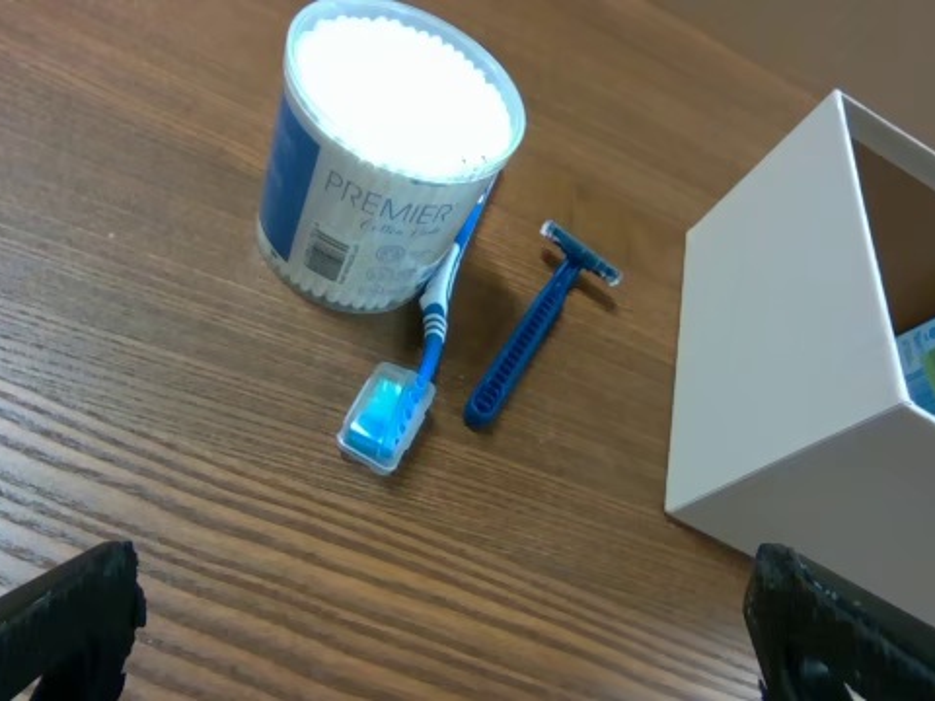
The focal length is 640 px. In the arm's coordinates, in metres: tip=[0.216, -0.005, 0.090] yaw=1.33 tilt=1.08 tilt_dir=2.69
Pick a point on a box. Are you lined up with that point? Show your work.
Box: pixel (860, 234)
Where the gripper would land if it went straight down: (303, 664)
Error right in the picture ≈ 0.156 m
Error up in the picture ≈ 0.132 m
Picture right, in the arm's axes = (cos(yaw), sin(yaw)) = (cos(1.33), sin(1.33)) = (0.238, 0.971)
Picture up, in the arm's axes = (-sin(yaw), cos(yaw)) = (-0.971, 0.238)
Move = error right × picture right + error up × picture up = 0.156 × (0.238, 0.971) + 0.132 × (-0.971, 0.238) = (-0.091, 0.183) m
Target = tip + move = (0.216, -0.005) + (-0.091, 0.183) = (0.125, 0.178) m
Distance to move = √((-0.091)² + 0.183²) = 0.204 m
Lined up (within 0.02 m)? 0.204 ≥ 0.02, so no
